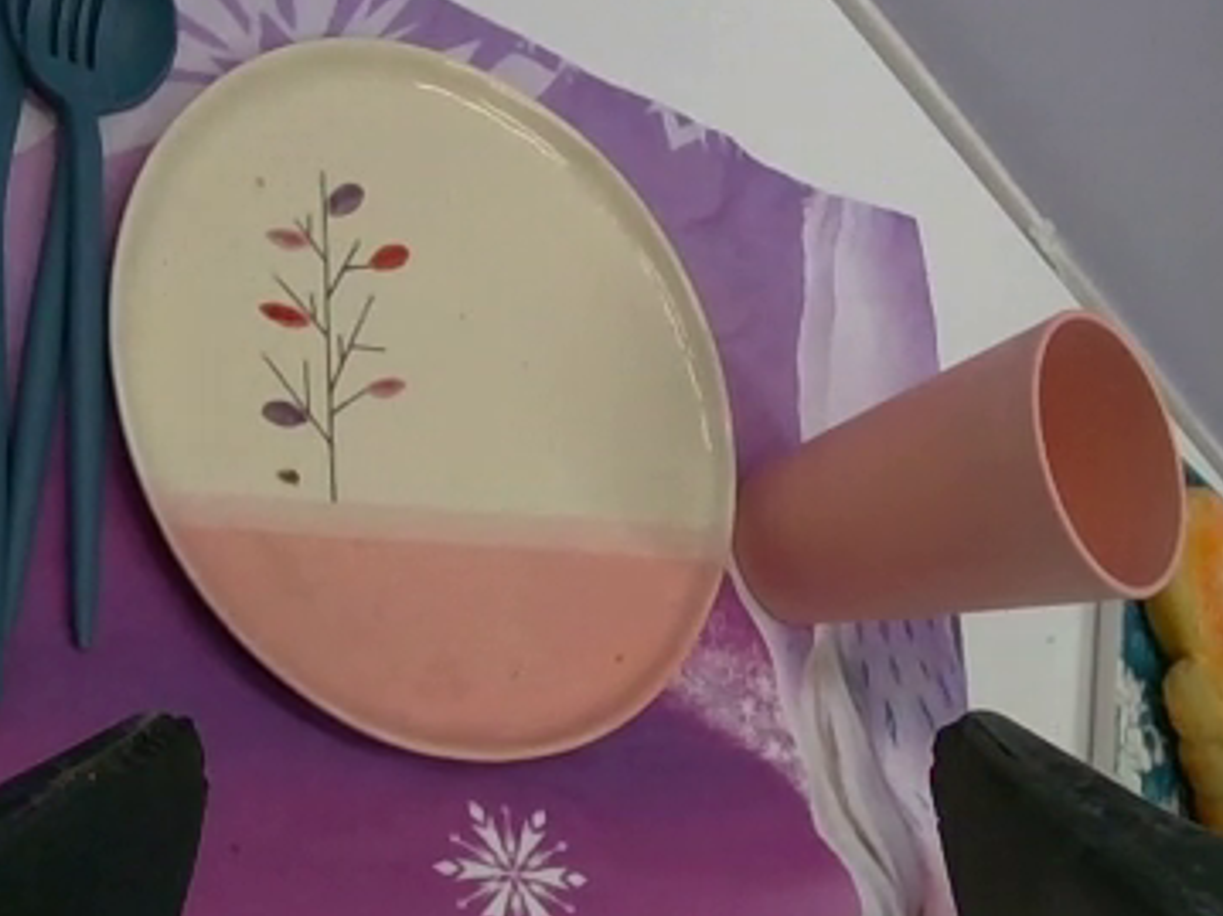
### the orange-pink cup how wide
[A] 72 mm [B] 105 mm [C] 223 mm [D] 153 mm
[A]

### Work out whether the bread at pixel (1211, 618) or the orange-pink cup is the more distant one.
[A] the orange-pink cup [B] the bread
[B]

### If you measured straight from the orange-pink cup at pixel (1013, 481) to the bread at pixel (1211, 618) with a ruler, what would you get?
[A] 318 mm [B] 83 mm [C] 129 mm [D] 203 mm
[A]

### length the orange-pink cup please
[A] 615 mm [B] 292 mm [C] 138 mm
[C]

